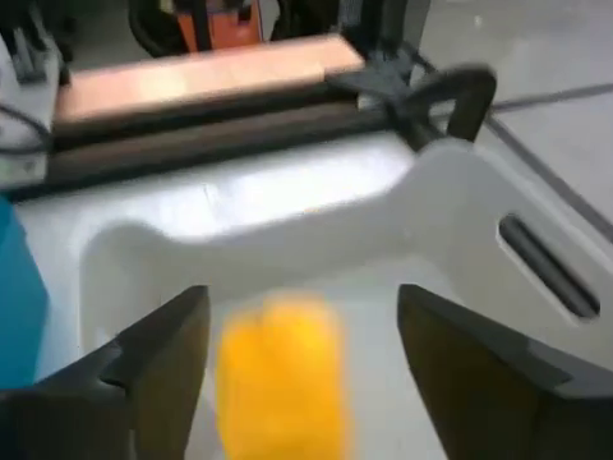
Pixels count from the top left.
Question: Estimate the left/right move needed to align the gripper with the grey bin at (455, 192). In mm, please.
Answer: Right by 91mm

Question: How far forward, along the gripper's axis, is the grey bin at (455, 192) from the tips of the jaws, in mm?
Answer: 117mm

